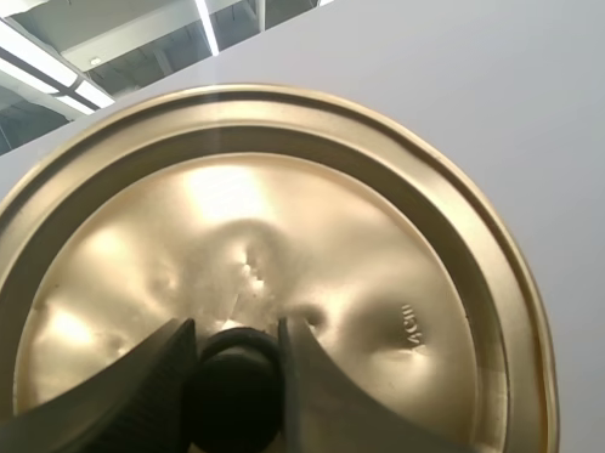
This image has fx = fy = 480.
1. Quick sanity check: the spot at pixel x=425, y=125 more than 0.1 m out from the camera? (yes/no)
Yes.
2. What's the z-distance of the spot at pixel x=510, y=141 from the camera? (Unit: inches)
The spot at pixel x=510, y=141 sits about 11.7 in away.
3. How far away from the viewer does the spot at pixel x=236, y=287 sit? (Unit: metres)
0.140 m.
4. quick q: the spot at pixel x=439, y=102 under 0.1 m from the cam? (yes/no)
No.
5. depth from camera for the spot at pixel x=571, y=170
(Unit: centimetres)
Approximately 29.0 cm.
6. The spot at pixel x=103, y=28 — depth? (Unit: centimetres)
Maybe 221.8 cm.
